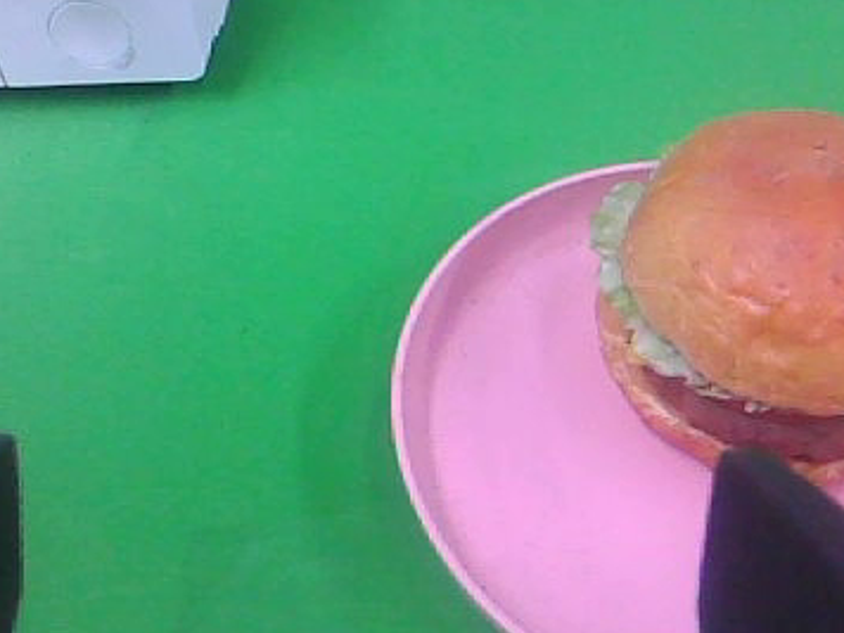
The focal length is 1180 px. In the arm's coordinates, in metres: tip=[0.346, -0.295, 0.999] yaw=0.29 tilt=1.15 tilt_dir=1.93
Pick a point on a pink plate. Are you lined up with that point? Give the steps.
Pink plate: pixel (527, 475)
Where the gripper would land if lowered straight down: below the picture
Error right in the picture ≈ 0.021 m
Error up in the picture ≈ 0.149 m
Picture right, in the arm's axes = (cos(yaw), sin(yaw)) = (cos(0.29), sin(0.29)) = (0.958, 0.286)
Picture up, in the arm's axes = (-sin(yaw), cos(yaw)) = (-0.286, 0.958)
Move = error right × picture right + error up × picture up = 0.021 × (0.958, 0.286) + 0.149 × (-0.286, 0.958) = (-0.022, 0.149) m
Goal = tip + move = (0.346, -0.295) + (-0.022, 0.149) = (0.324, -0.146) m
Distance to move = √((-0.022)² + 0.149²) = 0.151 m
Lined up (within 0.02 m)? 0.151 ≥ 0.02, so no
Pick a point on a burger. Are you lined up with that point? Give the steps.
Burger: pixel (788, 285)
Where the gripper would land if lowered straight down: below the picture
Error right in the picture ≈ 0.094 m
Error up in the picture ≈ 0.147 m
Picture right, in the arm's axes = (cos(yaw), sin(yaw)) = (cos(0.29), sin(0.29)) = (0.958, 0.286)
Picture up, in the arm's axes = (-sin(yaw), cos(yaw)) = (-0.286, 0.958)
Move = error right × picture right + error up × picture up = 0.094 × (0.958, 0.286) + 0.147 × (-0.286, 0.958) = (0.048, 0.168) m
Goal = tip + move = (0.346, -0.295) + (0.048, 0.168) = (0.394, -0.127) m
Distance to move = √(0.048² + 0.168²) = 0.175 m
Lined up (within 0.02 m)? 0.175 ≥ 0.02, so no
